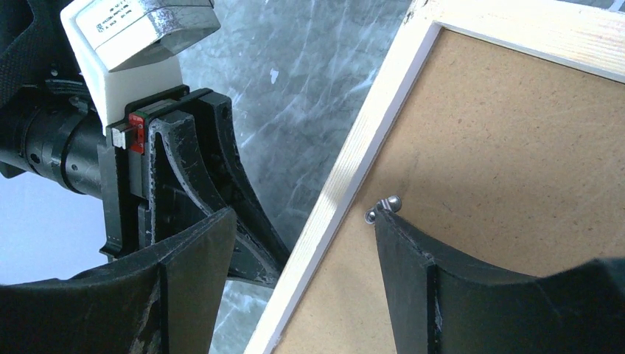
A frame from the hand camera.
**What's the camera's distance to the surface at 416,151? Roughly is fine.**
14 centimeters.

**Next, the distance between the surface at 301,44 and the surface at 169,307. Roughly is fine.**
19 centimeters.

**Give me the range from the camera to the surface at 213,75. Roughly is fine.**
33 centimeters.

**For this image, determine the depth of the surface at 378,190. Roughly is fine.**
16 centimeters.

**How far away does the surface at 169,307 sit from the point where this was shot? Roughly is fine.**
8 centimeters.

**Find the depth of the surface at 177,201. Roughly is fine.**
18 centimeters.

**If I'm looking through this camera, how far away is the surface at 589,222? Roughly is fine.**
10 centimeters.

